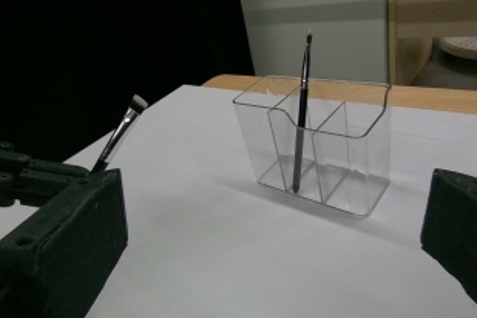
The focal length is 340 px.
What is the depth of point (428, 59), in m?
1.835
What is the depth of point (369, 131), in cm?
24.8
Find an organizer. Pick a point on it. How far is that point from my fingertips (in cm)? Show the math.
Where the fingertips would meet: pixel (269, 181), depth: about 11.2 cm
Organizer: pixel (345, 165), depth: about 27.1 cm
Forward = object depth - fingertip depth = 27.1 - 11.2 = 15.9 cm
Right of the fingertips: about 7.4 cm
Down from the fingertips: about -0.3 cm
Distance = sqrt(forward^2 + right^2 + down^2) = sqrt(15.9^2 + 7.4^2 + (-0.3)^2) = 17.5 cm
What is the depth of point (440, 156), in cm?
33.4
